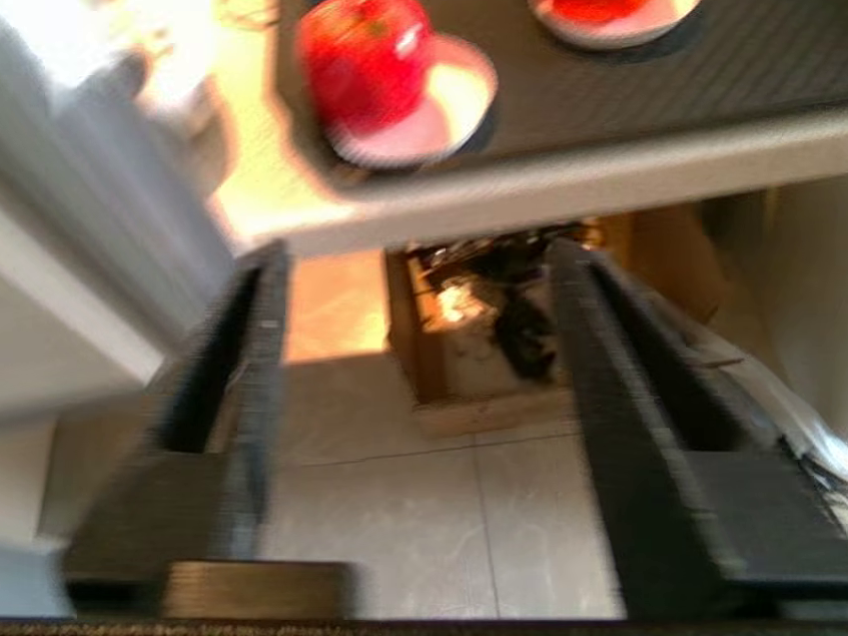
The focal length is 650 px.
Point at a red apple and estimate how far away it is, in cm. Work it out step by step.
Location: (367, 28)
Edges: (307, 77), (430, 38)
Size in the image = √((430 - 307)² + (77 - 38)²) = 129 px
True size ≈ 7.8 cm
Distance from the camera = focal length · true size / size in the image = 650 · 7.8 / 129 = 39.3 cm
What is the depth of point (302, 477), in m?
1.138
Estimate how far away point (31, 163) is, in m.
0.245
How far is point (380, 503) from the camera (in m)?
1.093
